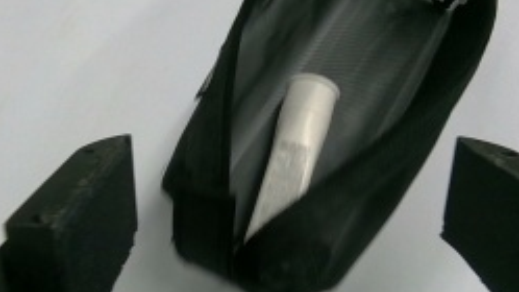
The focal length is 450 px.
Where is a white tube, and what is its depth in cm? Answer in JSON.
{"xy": [292, 151], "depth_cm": 22.6}
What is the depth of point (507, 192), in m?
0.082
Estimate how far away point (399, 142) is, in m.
0.145
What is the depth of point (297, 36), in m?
0.245
